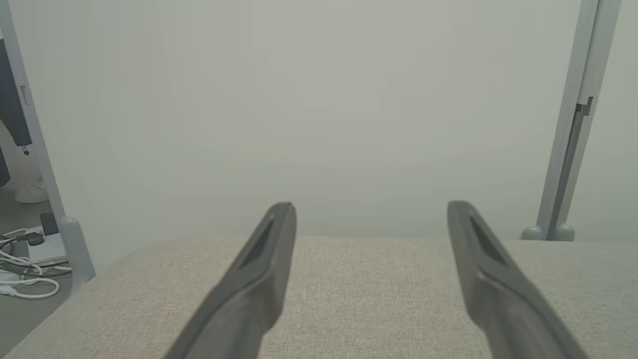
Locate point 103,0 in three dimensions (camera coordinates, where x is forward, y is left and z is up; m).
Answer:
(0.683, 0.354, 0.297)

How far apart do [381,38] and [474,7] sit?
0.16 meters

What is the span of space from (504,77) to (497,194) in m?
0.23

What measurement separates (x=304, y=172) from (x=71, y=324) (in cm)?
44.3

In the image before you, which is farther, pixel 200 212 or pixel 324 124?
pixel 200 212

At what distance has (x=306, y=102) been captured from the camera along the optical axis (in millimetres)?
697

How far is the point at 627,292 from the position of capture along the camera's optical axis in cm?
32.5

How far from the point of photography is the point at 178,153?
0.76 metres

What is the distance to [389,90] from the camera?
66.9 centimetres

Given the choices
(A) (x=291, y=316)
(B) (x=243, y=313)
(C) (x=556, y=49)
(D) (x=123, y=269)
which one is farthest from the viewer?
(C) (x=556, y=49)

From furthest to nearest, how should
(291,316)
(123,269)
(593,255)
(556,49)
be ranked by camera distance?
(556,49), (123,269), (593,255), (291,316)

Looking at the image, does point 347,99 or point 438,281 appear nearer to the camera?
point 438,281

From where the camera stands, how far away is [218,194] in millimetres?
782

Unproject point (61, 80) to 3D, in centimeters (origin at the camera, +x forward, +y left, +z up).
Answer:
(74.1, 45.4, 17.6)

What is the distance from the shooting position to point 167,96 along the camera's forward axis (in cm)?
72.7

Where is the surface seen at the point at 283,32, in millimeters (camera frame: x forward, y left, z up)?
(662, 58, 249)

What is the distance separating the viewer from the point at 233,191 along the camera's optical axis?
0.78 meters

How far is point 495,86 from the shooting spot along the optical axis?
64.0cm

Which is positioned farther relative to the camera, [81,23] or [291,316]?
[81,23]

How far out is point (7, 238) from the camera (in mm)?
1227

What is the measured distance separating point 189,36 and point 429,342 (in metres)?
0.62

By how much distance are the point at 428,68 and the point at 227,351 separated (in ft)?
2.15

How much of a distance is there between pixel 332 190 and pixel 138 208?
39.2cm
